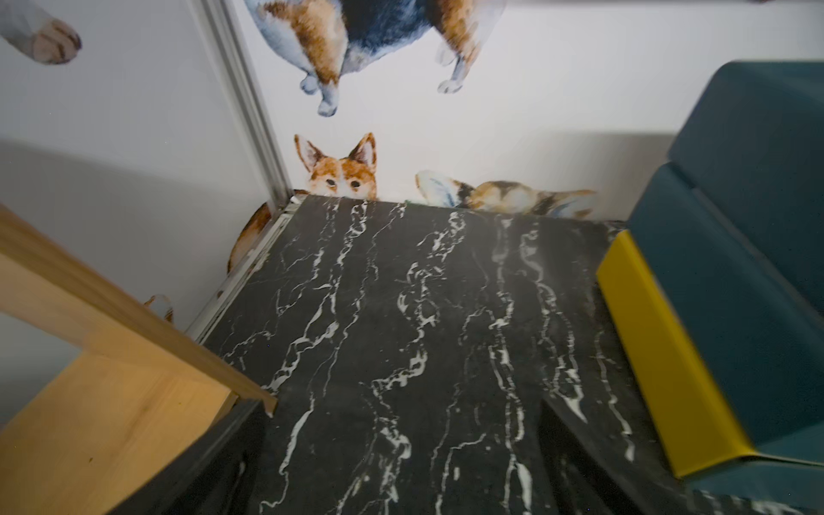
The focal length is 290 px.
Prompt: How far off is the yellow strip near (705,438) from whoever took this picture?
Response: about 19.9 centimeters

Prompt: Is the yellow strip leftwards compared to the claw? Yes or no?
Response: no

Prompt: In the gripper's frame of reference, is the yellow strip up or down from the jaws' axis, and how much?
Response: down: 11.0 centimeters

